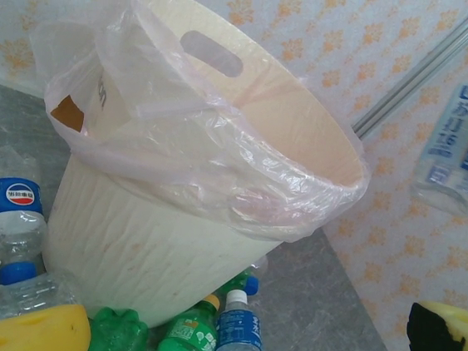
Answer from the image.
Q: Suppose the blue cap at (17, 272) is dragged straight away from the white cap at (235, 295). Which way does it move in the camera's view, right or left? Answer in JSON.
A: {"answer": "left"}
Q: Which of the blue cap at (17, 272) or the white cap at (235, 295) would a ball rolled straight from the camera at constant speed take longer to hit, if aimed at each in turn? Answer in JSON.
A: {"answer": "the white cap"}
Q: Filling the blank in 'the white cap at (235, 295) is to the ___ of the blue cap at (17, 272)', which word makes it false, right or left? Answer in JSON.
A: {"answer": "left"}
